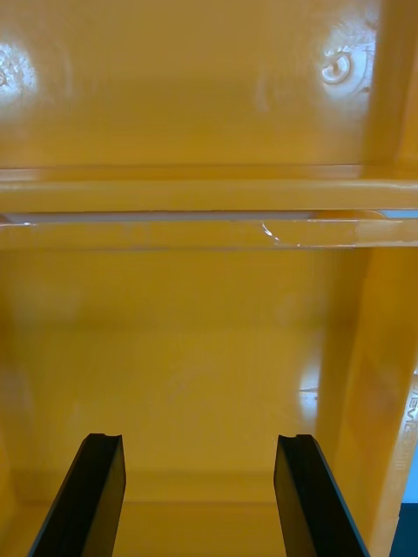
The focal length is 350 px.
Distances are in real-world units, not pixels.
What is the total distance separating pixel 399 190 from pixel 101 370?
0.802 feet

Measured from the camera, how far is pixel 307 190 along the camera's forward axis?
171 millimetres

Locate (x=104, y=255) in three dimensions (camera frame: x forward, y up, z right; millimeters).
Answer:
(247, 16, -70)

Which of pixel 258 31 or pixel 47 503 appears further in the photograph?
pixel 47 503

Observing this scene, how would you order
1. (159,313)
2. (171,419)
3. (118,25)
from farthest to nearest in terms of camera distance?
(171,419)
(159,313)
(118,25)

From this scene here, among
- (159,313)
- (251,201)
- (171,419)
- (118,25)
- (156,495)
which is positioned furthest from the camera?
(156,495)

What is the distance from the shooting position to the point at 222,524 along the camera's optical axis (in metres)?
0.318

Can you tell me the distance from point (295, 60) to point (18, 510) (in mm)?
436

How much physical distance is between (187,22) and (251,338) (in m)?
0.215

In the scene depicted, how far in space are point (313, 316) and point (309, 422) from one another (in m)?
0.104

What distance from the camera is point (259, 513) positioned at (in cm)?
32.7

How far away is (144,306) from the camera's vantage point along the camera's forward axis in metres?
0.262

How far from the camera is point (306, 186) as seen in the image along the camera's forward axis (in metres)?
0.171

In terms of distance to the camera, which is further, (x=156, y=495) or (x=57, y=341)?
(x=156, y=495)

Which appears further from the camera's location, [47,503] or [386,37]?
[47,503]

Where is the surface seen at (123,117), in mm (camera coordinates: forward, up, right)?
(216, 101, -49)

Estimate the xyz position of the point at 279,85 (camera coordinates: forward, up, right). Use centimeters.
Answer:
(21.0, 11.9, 4.8)

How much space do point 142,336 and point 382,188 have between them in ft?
0.631

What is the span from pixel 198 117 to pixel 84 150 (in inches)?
3.02

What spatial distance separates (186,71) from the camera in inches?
8.14

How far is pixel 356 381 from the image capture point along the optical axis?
0.906 feet

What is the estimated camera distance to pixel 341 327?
0.878ft

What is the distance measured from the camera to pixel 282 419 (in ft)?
0.979
